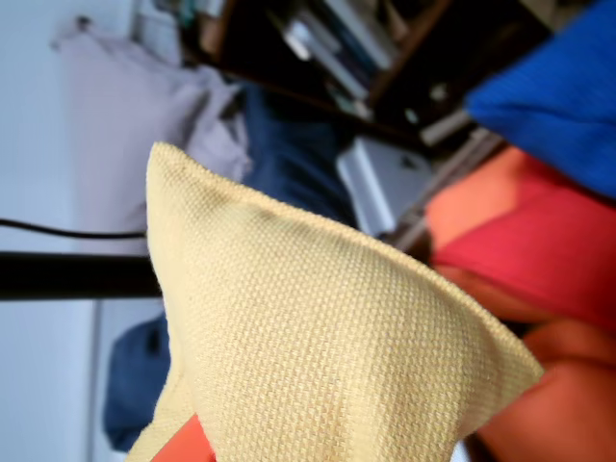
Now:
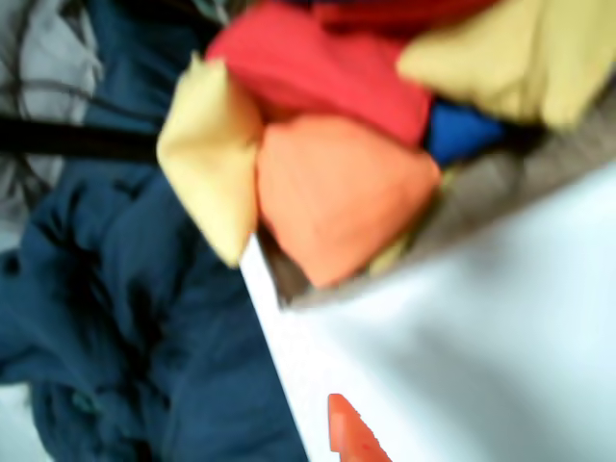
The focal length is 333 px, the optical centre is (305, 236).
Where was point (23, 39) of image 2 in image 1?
[189, 139]
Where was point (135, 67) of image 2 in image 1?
[280, 163]
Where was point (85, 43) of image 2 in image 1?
[237, 142]
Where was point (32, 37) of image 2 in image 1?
[196, 137]
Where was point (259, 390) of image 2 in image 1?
out of view
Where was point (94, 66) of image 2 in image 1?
[244, 162]
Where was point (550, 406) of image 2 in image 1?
out of view
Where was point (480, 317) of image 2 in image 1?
out of view
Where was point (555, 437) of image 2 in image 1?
out of view
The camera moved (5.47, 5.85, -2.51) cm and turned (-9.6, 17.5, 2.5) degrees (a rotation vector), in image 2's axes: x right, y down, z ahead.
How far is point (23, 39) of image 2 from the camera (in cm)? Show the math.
In image 1: (189, 139)
Lens distortion: too large to triangulate
Depth by eye: about 59.0 cm
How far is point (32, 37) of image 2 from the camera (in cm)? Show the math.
In image 1: (196, 137)
Lens distortion: too large to triangulate
Depth by eye: about 59.1 cm
